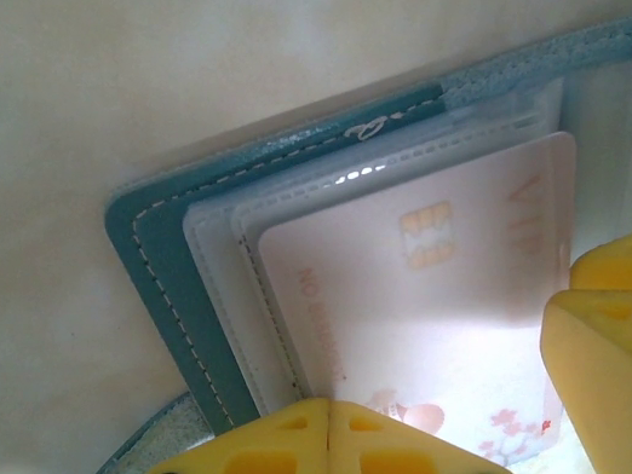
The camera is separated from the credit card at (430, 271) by 8.7 cm.
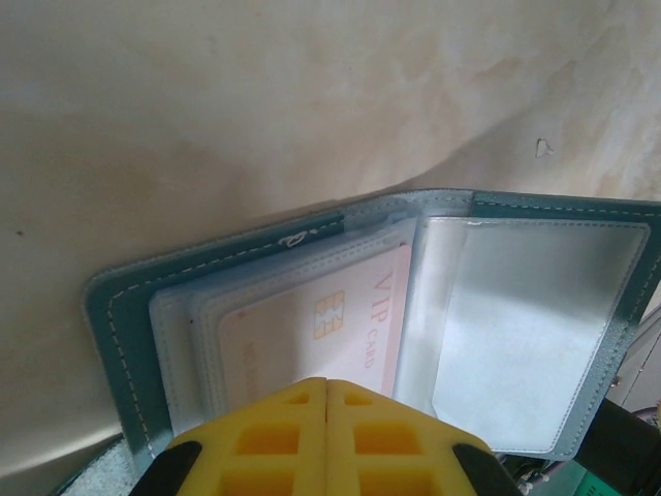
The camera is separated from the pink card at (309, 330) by 9.5 cm.
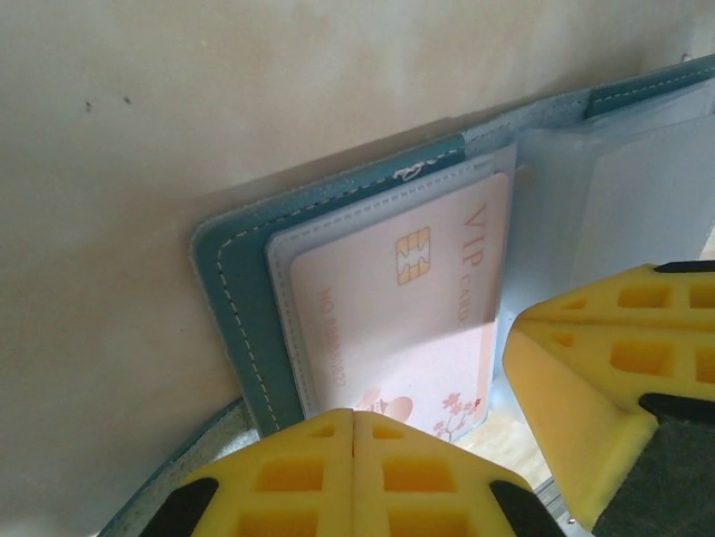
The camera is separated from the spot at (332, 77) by 7.3 cm.
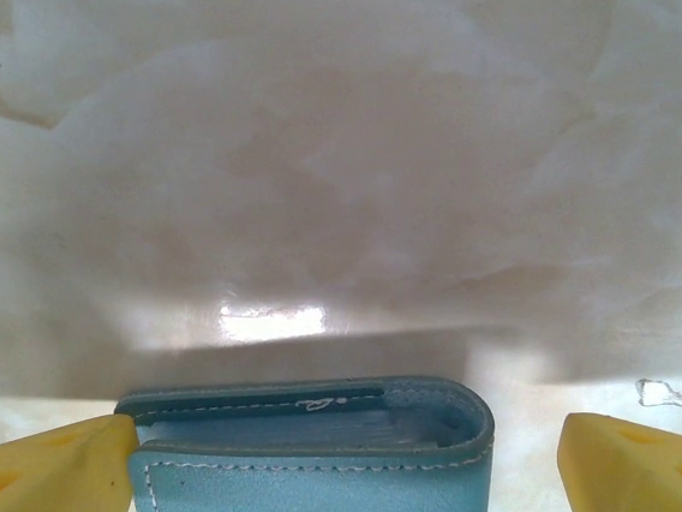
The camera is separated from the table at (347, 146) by 8.4 cm.
